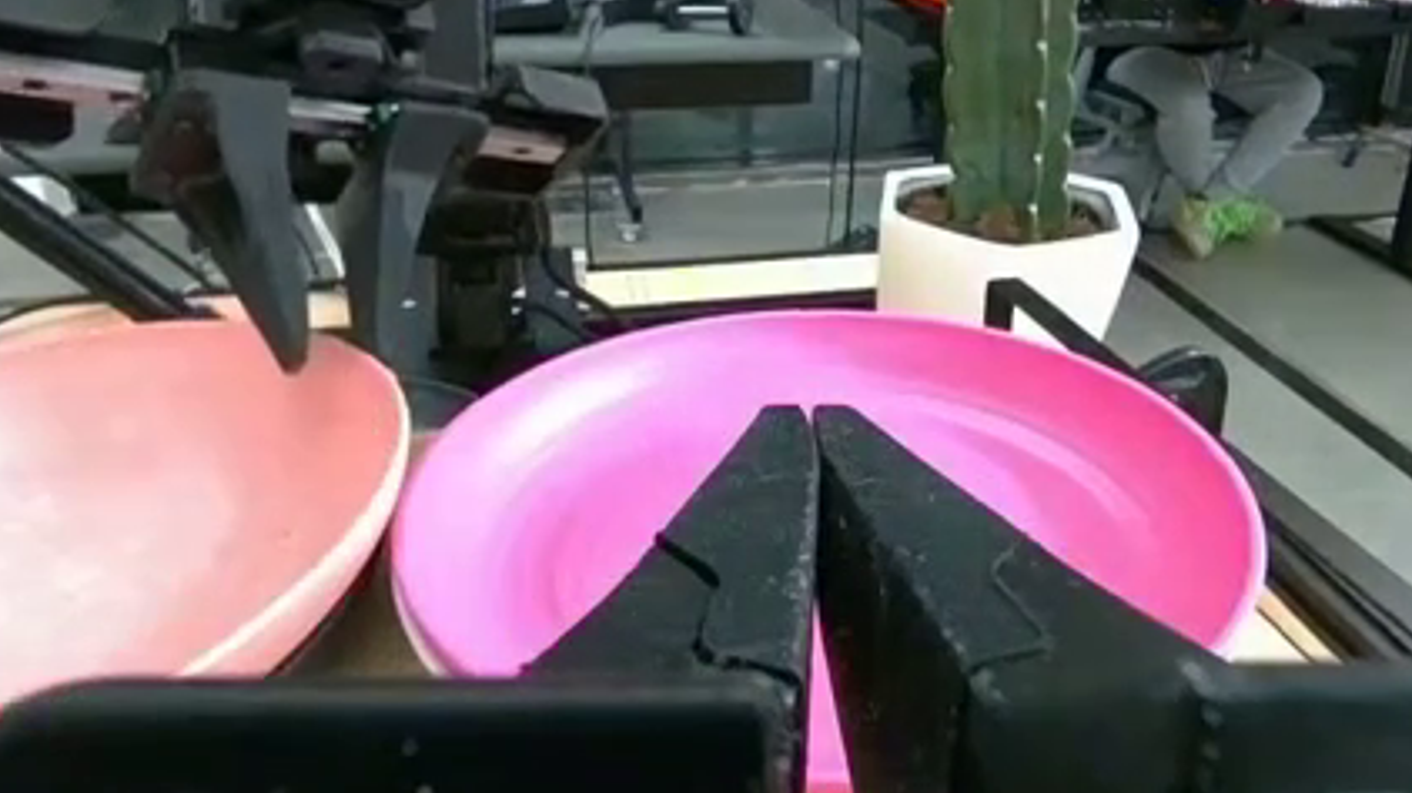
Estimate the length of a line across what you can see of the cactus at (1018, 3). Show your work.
Real size ≈ 6.0 cm
Opposite edges: (948, 3), (1075, 3)
Size in the image = 1075 - 948 = 127 px
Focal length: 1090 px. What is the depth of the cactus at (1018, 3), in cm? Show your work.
Distance from the camera = focal length * real size / size in the image = 1090 * 6.0 / 127 = 51.5 cm
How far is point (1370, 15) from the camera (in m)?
2.368
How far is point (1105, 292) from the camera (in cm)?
54.2
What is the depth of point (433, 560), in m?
0.234
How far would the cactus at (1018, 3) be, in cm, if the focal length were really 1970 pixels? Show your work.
Distance from the camera = focal length * real size / size in the image = 1970 * 6.0 / 127 = 93.1 cm
